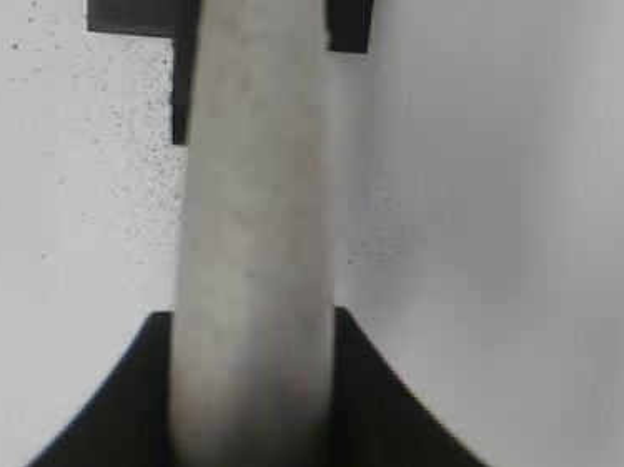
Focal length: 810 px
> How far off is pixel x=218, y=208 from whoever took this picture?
The distance from the camera to pixel x=218, y=208 is 9.0 cm.
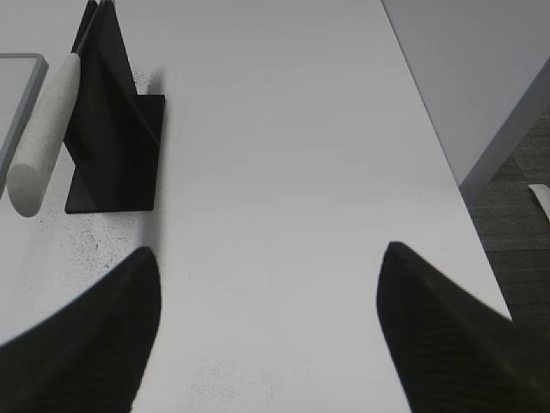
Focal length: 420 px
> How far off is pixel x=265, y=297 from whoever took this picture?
The distance from the camera to pixel x=265, y=297 is 35.5 cm.
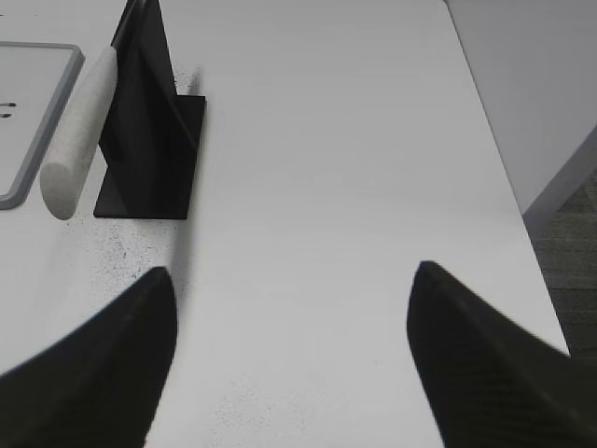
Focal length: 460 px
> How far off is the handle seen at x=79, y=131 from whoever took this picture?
The distance from the camera to the handle seen at x=79, y=131 is 25.9 cm.
